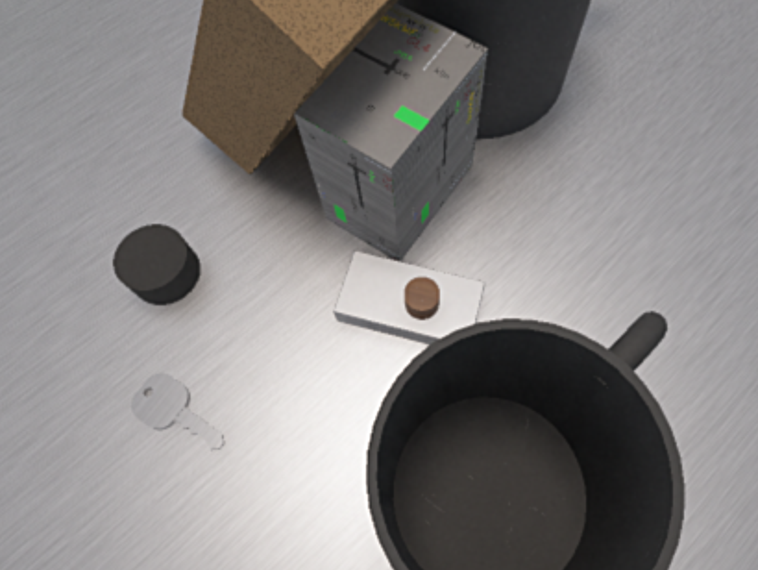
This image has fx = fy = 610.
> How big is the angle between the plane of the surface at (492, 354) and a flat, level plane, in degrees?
90
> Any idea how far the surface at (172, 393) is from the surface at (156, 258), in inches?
2.4
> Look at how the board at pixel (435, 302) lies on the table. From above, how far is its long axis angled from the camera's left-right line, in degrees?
17
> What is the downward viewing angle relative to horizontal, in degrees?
67
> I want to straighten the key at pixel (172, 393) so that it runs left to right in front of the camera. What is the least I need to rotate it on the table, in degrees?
35
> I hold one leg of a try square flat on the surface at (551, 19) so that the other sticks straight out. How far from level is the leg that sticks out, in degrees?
1
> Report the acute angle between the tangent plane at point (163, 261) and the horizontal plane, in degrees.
0
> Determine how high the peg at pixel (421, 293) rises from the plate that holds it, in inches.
0.5
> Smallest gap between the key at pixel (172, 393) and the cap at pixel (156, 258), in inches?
1.3
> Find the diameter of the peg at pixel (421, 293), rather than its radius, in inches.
0.6
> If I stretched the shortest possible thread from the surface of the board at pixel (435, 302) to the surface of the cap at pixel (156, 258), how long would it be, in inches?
2.7
